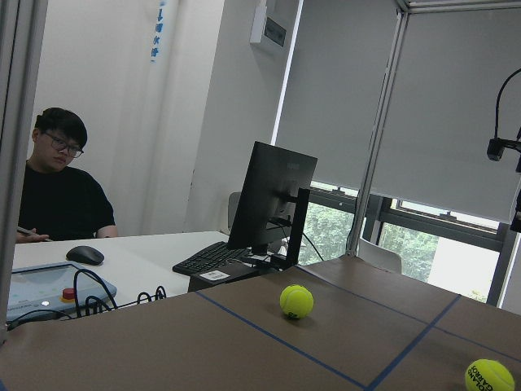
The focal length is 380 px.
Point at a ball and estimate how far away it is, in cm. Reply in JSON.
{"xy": [297, 301], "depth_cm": 75.9}
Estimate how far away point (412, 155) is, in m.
2.492
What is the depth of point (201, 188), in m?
2.444
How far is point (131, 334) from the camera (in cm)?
59.6
